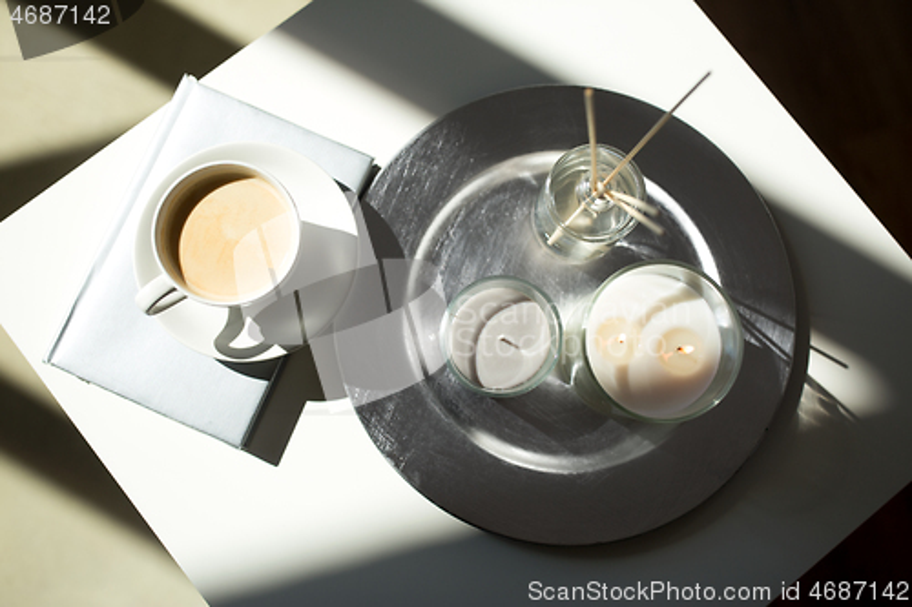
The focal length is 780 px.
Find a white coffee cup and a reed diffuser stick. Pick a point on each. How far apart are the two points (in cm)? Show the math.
White coffee cup: at (223, 239), depth ≈ 50.1 cm
Reed diffuser stick: at (626, 161), depth ≈ 45.0 cm
Offset across the image ≈ 25.1 cm
Depth offset = 50.1 − 45.0 = 5.1 cm
Distance = √(offset across the image² + depth offset²) = √(25.1² + 5.1²) = 25.6 cm
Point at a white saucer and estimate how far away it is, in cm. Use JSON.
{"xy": [310, 212], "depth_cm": 50.4}
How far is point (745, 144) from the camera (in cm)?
56.2
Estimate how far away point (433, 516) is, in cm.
53.6
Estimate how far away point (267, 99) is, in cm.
55.5
